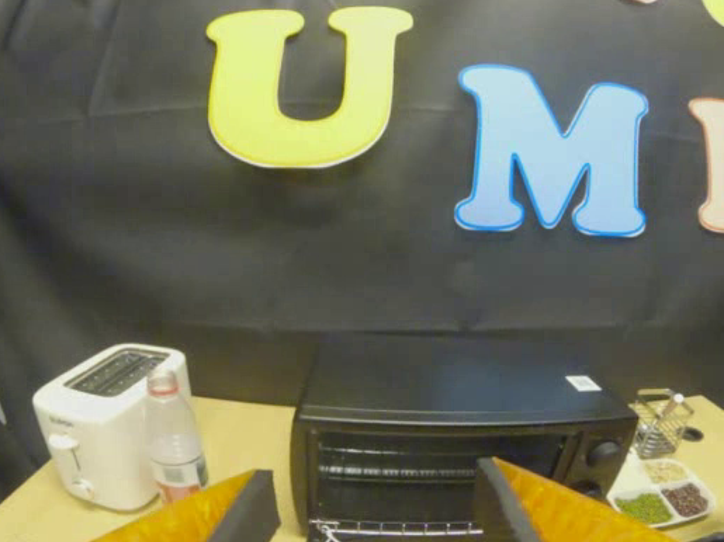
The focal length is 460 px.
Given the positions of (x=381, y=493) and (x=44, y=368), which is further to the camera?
(x=44, y=368)

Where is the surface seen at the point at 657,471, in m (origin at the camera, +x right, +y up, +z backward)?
(0.419, -0.323, -0.477)

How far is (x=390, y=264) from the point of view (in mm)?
706

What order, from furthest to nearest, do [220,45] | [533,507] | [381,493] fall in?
[220,45] > [381,493] > [533,507]

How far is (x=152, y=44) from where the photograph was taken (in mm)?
645

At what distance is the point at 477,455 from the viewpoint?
493 millimetres

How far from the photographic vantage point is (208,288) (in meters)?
0.715

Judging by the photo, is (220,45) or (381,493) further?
(220,45)

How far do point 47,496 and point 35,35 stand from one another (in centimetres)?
93.1

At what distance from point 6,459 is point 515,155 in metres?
1.233

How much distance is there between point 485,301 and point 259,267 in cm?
37.2

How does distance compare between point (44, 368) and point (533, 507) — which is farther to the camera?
point (44, 368)

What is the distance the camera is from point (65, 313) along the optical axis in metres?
0.720

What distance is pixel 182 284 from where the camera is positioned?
0.714 metres

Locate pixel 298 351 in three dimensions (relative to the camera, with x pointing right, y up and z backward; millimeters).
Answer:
(-106, -154, -737)

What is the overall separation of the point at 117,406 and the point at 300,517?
0.796ft

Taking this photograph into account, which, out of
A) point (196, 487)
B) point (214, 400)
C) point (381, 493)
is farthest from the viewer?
point (214, 400)

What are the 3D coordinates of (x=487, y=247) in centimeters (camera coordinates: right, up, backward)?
(19.9, 4.2, -69.6)

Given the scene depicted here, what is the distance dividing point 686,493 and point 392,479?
1.348 feet

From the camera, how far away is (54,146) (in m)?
0.653

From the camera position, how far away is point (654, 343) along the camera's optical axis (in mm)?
706

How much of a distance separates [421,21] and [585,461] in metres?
0.756

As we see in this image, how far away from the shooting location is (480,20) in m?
0.638
